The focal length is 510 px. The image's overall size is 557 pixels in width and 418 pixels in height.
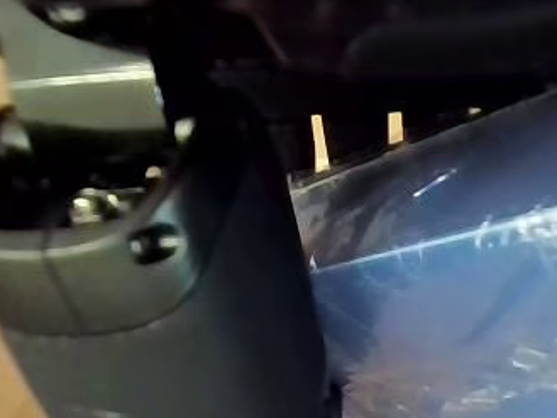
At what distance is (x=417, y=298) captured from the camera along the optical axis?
0.076m

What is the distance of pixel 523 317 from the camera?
63 millimetres

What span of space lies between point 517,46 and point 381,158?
0.039m

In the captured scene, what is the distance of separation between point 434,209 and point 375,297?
1.9 cm

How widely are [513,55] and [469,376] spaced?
0.048 m

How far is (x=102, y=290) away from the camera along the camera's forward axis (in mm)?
54

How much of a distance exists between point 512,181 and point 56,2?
0.175 feet

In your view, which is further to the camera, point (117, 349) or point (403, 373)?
point (403, 373)

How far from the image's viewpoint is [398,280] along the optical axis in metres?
0.077

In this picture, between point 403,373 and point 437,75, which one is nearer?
point 437,75

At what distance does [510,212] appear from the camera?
0.059 m

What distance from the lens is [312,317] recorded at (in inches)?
2.90

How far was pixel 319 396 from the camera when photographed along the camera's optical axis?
0.247 feet

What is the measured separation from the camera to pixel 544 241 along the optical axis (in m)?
0.056

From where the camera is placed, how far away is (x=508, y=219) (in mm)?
59

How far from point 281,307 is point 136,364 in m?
0.017

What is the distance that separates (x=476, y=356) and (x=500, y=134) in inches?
1.32

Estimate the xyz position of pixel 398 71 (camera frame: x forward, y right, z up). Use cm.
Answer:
(6.1, 1.4, 1.6)

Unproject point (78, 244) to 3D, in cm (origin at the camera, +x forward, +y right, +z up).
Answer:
(5.3, -1.8, -0.4)

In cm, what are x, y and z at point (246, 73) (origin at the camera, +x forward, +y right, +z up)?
(7.7, -0.4, 1.9)
